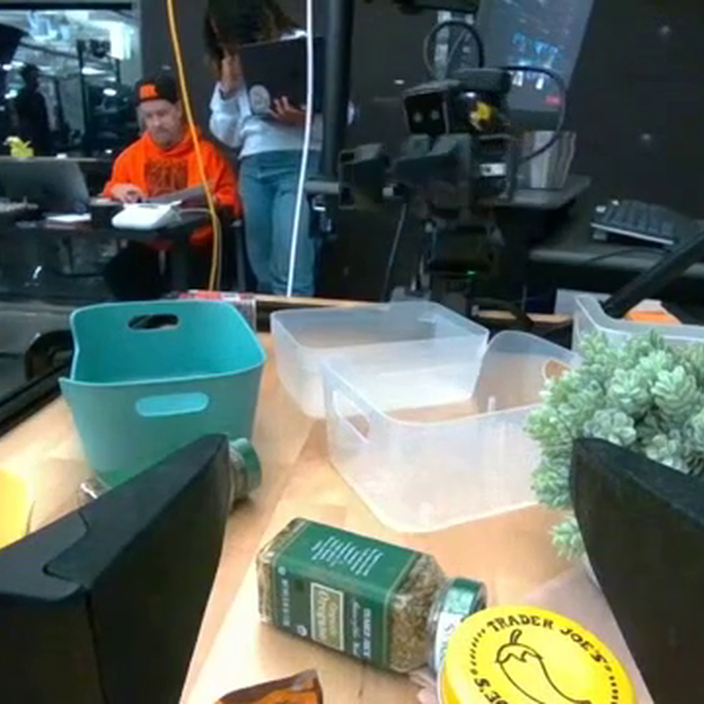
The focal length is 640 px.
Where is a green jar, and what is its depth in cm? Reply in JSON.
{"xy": [343, 585], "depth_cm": 29.4}
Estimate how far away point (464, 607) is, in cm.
28.0
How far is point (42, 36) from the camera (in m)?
3.128
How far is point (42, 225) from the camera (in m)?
2.050
